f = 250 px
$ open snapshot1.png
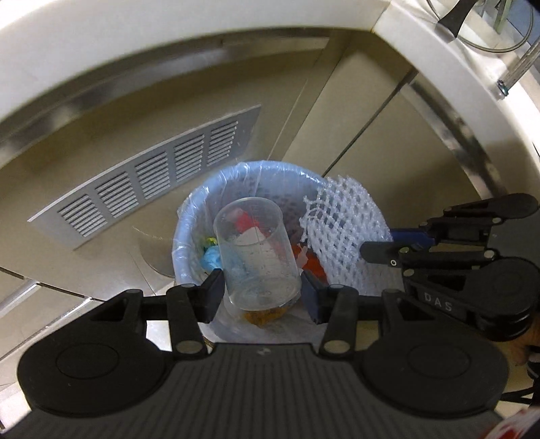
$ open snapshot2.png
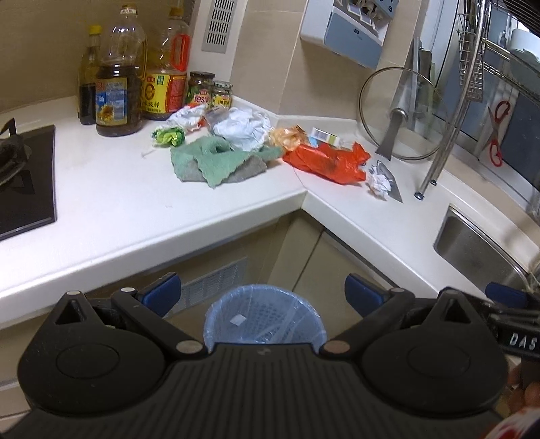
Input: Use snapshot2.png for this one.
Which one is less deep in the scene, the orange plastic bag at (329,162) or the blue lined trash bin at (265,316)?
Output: the orange plastic bag
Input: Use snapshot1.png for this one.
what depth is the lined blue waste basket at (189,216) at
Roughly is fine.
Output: 10 inches
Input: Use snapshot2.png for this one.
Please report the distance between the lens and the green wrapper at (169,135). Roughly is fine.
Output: 17 inches
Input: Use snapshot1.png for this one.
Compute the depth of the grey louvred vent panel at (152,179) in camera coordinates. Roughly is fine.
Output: 8 inches
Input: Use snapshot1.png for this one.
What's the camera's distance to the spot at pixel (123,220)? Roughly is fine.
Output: 9 inches
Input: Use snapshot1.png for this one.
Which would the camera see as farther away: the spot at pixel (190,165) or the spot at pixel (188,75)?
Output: the spot at pixel (190,165)
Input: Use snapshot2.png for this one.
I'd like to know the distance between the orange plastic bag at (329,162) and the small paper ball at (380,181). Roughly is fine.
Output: 5 inches
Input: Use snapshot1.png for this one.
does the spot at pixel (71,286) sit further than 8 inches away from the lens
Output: yes
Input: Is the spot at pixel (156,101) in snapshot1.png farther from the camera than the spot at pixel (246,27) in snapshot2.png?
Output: no
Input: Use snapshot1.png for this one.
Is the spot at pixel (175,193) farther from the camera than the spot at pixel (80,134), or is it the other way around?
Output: the spot at pixel (175,193)
